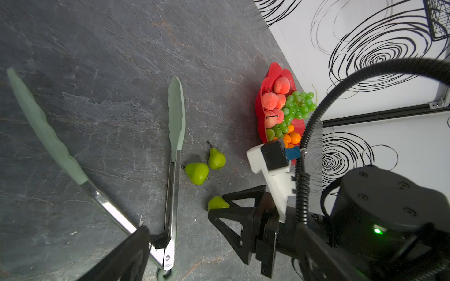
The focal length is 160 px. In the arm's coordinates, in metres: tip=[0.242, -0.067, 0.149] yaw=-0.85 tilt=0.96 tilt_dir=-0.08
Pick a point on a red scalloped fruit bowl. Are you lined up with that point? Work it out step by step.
Red scalloped fruit bowl: pixel (275, 72)
Where the gripper would land if it went straight down: (140, 198)
Offset right in the image ≈ 0.290 m
Offset up in the image ≈ 0.256 m
Image right, in the arm's axes = (cos(yaw), sin(yaw)) = (cos(-0.85), sin(-0.85)) = (0.660, -0.751)
Image up, in the arm's axes = (-sin(yaw), cos(yaw)) = (0.751, 0.660)
Move = offset right · image right + offset up · image up = 0.290 · (0.660, -0.751) + 0.256 · (0.751, 0.660) = (0.384, -0.049) m
New position = tip + move = (0.242, -0.067) + (0.384, -0.049) = (0.626, -0.116) m
Distance to move = √(0.384² + (-0.049)²) = 0.387 m
Lined up (within 0.02 m)? 0.387 ≥ 0.02, so no
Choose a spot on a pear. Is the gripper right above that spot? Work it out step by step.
Pear: pixel (197, 170)
Where the gripper would land if it went straight down: (140, 198)
Offset right in the image ≈ 0.065 m
Offset up in the image ≈ 0.030 m
Image right, in the arm's axes = (cos(yaw), sin(yaw)) = (cos(-0.85), sin(-0.85)) = (0.660, -0.751)
Image up, in the arm's axes = (-sin(yaw), cos(yaw)) = (0.751, 0.660)
Move = offset right · image right + offset up · image up = 0.065 · (0.660, -0.751) + 0.030 · (0.751, 0.660) = (0.065, -0.029) m
New position = tip + move = (0.242, -0.067) + (0.065, -0.029) = (0.307, -0.096) m
Distance to move = √(0.065² + (-0.029)²) = 0.071 m
Lined up (within 0.02 m)? 0.071 ≥ 0.02, so no
